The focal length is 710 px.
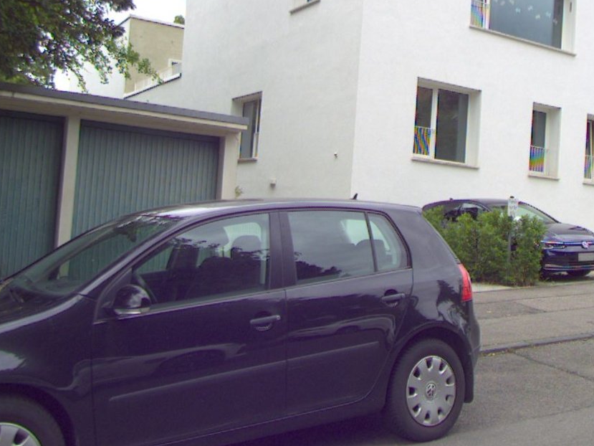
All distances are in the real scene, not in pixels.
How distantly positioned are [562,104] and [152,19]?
20.4 m

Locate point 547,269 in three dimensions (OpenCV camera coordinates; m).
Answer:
(4.80, 0.84, 13.67)

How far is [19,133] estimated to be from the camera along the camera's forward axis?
10142 mm

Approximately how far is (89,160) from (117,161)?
0.44 meters

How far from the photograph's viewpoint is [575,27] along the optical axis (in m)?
19.4

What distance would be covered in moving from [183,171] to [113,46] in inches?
130

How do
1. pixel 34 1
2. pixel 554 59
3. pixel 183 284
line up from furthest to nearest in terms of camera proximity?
pixel 554 59 → pixel 34 1 → pixel 183 284

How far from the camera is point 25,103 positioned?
9983mm

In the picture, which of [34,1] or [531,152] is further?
[531,152]

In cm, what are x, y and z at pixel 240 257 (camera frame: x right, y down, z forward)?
(-33, 19, 415)

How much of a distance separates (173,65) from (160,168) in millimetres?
17417

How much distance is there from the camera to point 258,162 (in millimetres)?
19625

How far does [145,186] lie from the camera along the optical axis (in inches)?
437

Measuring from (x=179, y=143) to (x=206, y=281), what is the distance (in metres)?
6.66

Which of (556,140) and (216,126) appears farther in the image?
(556,140)

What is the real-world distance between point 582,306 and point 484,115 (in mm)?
9358

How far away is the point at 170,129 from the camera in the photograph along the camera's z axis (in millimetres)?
11265

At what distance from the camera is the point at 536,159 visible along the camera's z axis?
63.9 feet

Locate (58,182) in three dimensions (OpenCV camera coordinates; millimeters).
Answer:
(-3490, -577, 10263)

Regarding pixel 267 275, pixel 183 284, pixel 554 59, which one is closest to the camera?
pixel 267 275

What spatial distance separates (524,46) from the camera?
18504 millimetres

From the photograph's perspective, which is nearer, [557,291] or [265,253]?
[265,253]

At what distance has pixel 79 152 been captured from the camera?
1059 cm
